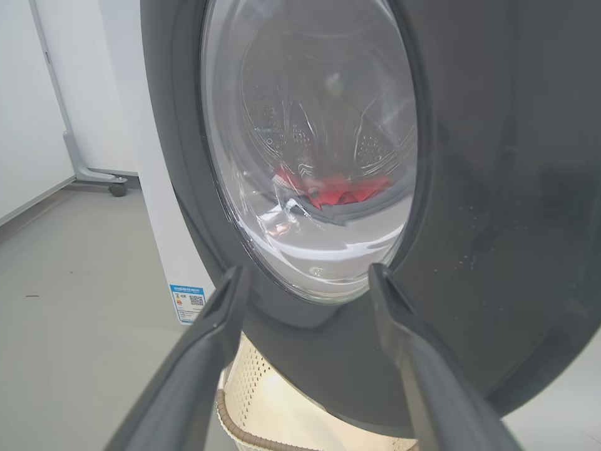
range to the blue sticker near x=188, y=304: 554 millimeters.
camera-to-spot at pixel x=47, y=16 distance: 683 millimeters.
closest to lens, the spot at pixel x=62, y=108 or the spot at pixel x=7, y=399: The spot at pixel x=7, y=399.
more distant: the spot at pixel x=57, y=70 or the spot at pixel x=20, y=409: The spot at pixel x=57, y=70.
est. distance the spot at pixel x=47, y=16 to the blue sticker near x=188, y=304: 762 millimeters.
